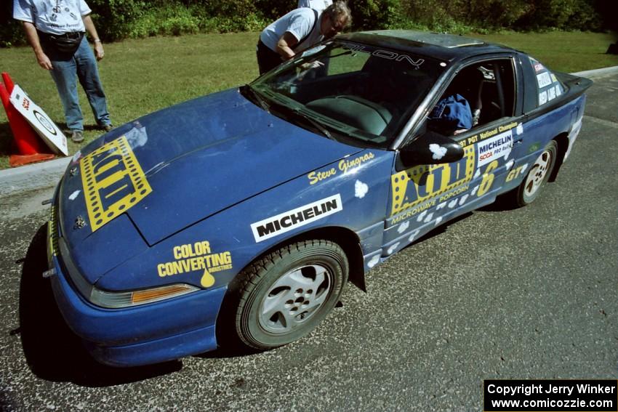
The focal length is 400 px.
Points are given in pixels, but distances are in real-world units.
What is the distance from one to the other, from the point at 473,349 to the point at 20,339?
2.47m

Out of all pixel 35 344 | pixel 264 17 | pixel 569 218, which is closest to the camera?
pixel 35 344

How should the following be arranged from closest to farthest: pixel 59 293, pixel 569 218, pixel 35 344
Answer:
1. pixel 59 293
2. pixel 35 344
3. pixel 569 218

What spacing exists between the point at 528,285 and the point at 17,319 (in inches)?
126

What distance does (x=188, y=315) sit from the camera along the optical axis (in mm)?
1729

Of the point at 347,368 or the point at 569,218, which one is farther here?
the point at 569,218

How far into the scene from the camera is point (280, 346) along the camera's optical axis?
2174 mm

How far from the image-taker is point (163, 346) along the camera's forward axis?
5.78ft

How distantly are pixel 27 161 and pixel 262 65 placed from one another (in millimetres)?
2500

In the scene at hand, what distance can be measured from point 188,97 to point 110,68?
2.63m

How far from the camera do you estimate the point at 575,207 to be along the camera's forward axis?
3.71 metres

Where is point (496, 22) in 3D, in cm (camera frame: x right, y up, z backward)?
(770, 754, -1627)

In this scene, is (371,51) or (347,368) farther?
(371,51)

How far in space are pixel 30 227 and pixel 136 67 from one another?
542 centimetres

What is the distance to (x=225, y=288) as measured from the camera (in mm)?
1780

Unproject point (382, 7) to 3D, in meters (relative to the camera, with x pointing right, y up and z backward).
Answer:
(2.40, 6.46, -12.92)

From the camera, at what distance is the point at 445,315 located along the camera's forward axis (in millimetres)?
2459

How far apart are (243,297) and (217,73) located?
6272 mm

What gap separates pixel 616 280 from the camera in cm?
280

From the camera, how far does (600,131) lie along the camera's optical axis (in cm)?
566

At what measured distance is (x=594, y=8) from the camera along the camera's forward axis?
19859 mm

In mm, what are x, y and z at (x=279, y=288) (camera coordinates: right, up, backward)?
(-150, -423, -2027)

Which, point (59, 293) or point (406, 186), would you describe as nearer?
point (59, 293)
